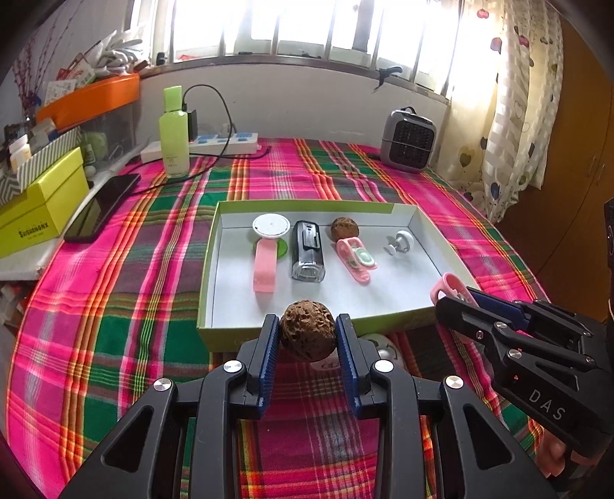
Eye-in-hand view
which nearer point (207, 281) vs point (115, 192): point (207, 281)
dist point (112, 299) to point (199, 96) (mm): 564
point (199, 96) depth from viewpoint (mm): 464
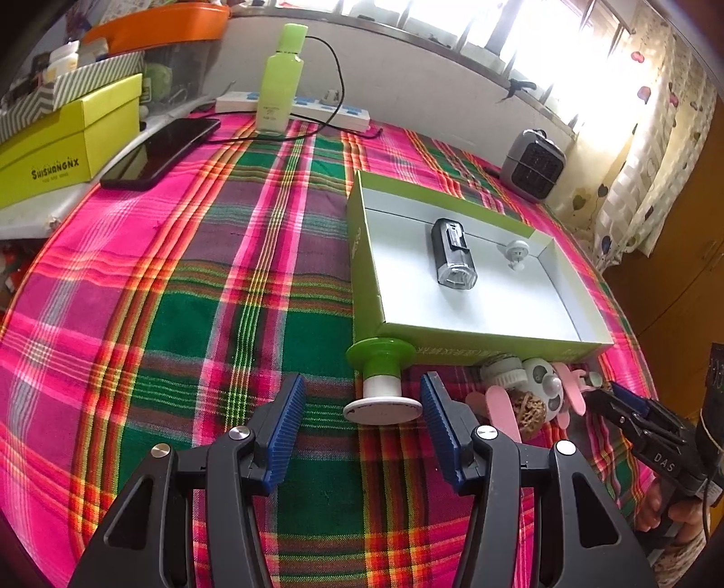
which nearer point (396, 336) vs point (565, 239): point (396, 336)
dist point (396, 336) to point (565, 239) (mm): 486
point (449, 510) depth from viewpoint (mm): 105
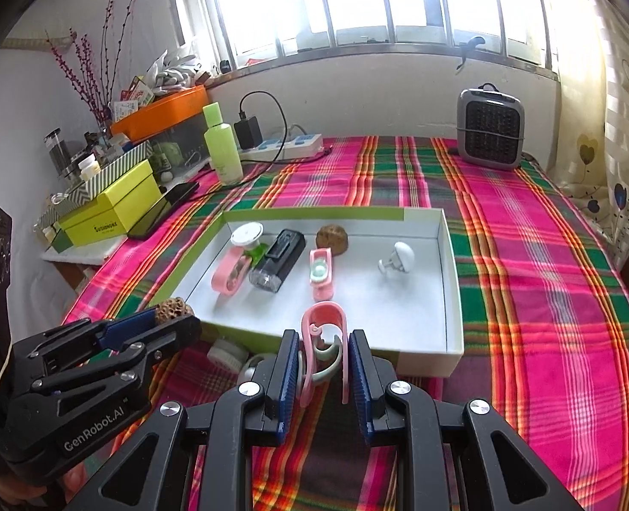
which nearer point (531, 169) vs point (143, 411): point (143, 411)
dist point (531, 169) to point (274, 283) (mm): 492
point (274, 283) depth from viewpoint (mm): 224
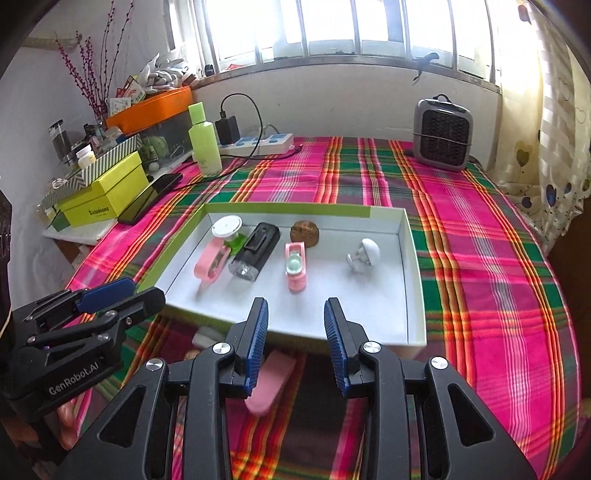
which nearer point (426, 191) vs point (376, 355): point (376, 355)
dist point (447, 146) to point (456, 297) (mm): 304
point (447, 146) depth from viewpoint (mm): 317
